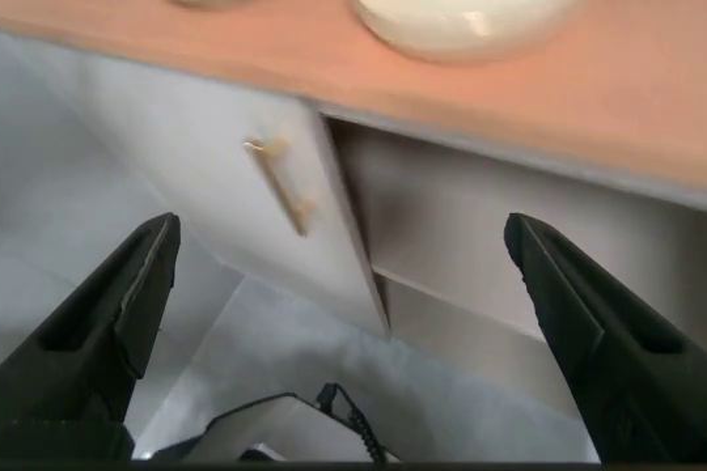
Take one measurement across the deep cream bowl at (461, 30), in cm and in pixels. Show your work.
Physical span ≈ 9.9 cm
Edges: (371, 30), (557, 30)
Span in the image = 557 - 371 = 186 px
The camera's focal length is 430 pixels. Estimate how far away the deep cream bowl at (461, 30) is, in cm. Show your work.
Distance = focal length * physical span / span in the image = 430 * 9.9 / 186 = 22.9 cm
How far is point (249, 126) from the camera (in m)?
0.386
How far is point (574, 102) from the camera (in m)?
0.197
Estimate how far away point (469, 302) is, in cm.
51.4
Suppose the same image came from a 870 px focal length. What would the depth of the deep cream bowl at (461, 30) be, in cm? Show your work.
Distance = focal length * physical span / span in the image = 870 * 9.9 / 186 = 46.3 cm
